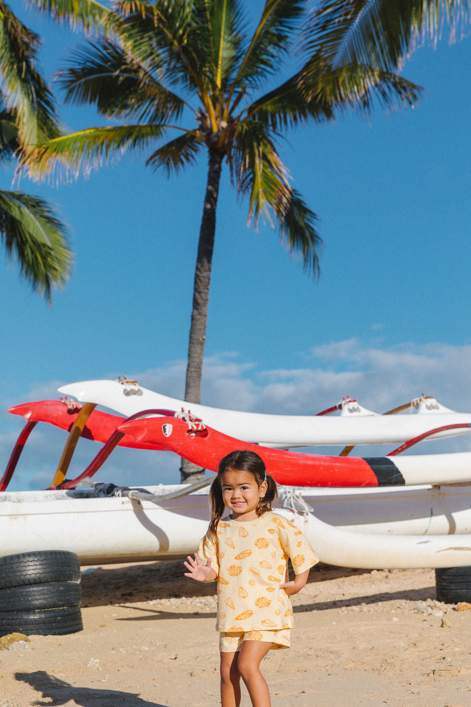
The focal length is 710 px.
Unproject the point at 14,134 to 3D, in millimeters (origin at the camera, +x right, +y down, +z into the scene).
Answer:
(-4722, -4676, 15192)

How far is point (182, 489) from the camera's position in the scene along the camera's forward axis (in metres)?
5.61

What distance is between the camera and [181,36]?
1095 centimetres

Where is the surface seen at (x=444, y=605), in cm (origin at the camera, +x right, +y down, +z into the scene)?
(172, 208, 587)

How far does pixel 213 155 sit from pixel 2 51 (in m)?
3.96

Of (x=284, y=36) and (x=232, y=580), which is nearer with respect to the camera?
(x=232, y=580)

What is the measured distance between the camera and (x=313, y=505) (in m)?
6.52

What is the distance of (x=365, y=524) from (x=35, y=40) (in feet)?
33.8

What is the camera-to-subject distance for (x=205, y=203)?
37.7ft

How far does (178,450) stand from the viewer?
5.47m

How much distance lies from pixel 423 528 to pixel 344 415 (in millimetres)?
1526

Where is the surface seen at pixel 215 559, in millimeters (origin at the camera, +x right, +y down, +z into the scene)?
(-78, 820, 2838)

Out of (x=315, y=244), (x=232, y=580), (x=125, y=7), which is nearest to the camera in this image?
(x=232, y=580)

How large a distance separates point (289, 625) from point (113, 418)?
16.3 ft

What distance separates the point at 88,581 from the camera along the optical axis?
832 centimetres

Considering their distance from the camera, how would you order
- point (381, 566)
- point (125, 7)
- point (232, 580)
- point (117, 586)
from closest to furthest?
point (232, 580), point (381, 566), point (117, 586), point (125, 7)

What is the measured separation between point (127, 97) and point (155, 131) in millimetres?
894

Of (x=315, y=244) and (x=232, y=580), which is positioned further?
(x=315, y=244)

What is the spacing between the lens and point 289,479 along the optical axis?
5.64 meters

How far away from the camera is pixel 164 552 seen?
605 cm

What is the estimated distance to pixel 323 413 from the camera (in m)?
8.33

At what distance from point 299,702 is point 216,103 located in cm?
990

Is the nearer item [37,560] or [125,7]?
[37,560]
